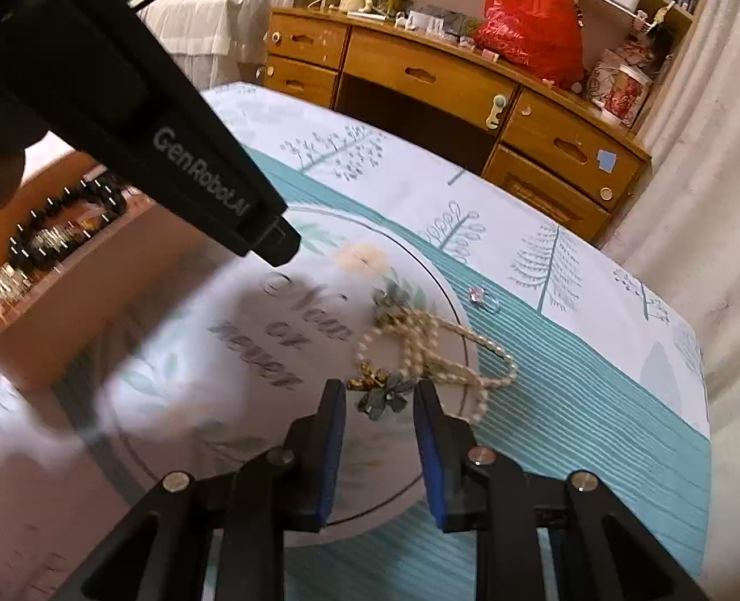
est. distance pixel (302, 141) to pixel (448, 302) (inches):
8.3
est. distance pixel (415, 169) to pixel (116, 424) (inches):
11.8
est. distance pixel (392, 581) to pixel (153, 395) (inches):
5.1
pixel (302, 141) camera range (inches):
11.8
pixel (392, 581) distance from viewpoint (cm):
10.3
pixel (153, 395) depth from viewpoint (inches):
5.2
